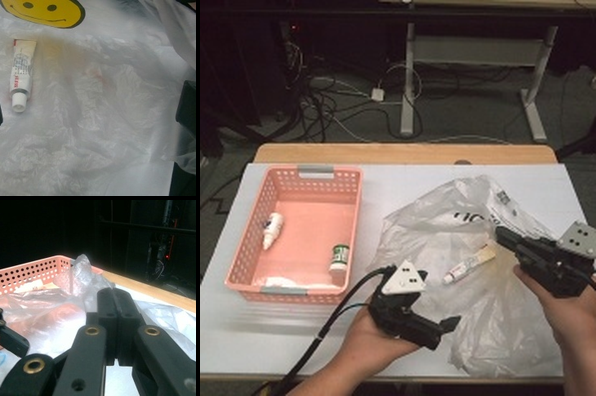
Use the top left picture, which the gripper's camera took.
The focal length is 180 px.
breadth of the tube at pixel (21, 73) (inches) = 0.9
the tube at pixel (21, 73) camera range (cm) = 20.6
